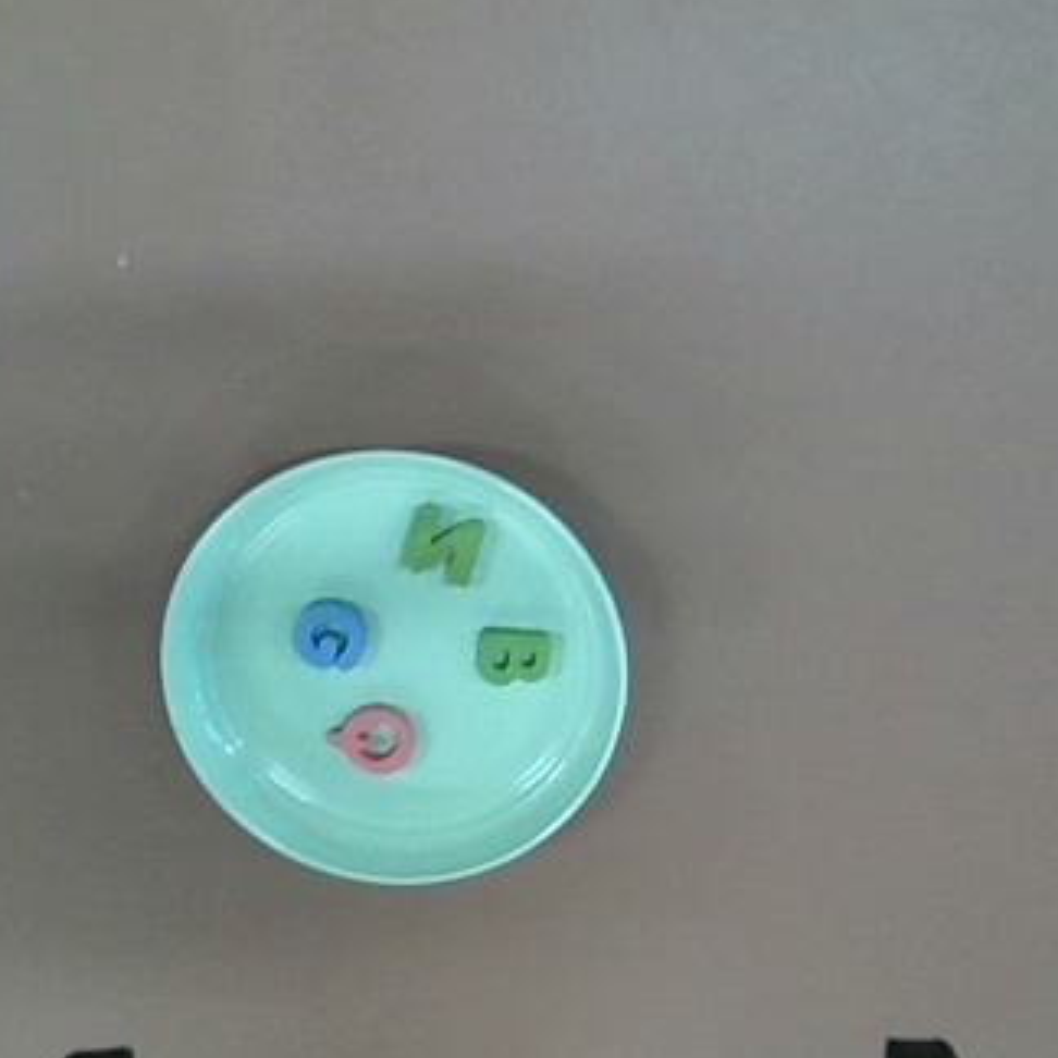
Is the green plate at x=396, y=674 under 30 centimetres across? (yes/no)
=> yes
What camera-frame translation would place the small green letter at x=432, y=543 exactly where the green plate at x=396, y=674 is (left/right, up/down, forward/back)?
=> left: 1.9 centimetres, down: 5.7 centimetres, forward: 2.1 centimetres
